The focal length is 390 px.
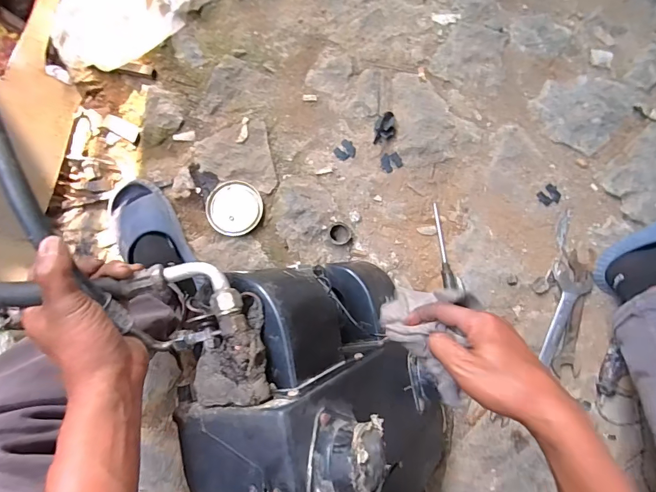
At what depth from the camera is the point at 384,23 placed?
78.4 centimetres

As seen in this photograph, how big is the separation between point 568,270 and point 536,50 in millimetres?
424

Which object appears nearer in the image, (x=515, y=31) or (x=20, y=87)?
(x=20, y=87)

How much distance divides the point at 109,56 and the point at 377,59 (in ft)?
1.739

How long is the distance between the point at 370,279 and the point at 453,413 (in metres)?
0.326

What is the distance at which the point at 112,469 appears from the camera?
0.944 feet

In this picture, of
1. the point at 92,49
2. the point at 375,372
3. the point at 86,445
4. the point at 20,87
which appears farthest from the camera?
the point at 92,49

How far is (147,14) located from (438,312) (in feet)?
2.632

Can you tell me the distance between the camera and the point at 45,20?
0.738 metres

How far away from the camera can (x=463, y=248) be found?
0.730m

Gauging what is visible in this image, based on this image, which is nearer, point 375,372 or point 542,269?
point 375,372

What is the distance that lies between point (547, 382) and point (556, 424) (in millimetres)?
29

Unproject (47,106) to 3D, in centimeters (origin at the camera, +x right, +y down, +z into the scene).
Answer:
(-52.2, -26.0, 73.1)

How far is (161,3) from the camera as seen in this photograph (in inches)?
30.83

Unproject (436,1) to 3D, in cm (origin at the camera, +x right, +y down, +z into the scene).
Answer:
(21.6, -48.9, 78.4)

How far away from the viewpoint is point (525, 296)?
0.720 m

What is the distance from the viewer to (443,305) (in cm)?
37.2

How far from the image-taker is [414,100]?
0.761 m

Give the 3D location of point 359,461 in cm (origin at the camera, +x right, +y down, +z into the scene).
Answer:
(2.6, 17.9, 32.6)

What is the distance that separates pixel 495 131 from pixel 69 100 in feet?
2.736

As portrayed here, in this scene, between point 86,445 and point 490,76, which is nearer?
point 86,445

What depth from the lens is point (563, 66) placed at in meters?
0.746

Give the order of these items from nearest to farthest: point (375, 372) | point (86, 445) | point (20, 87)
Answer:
1. point (86, 445)
2. point (375, 372)
3. point (20, 87)
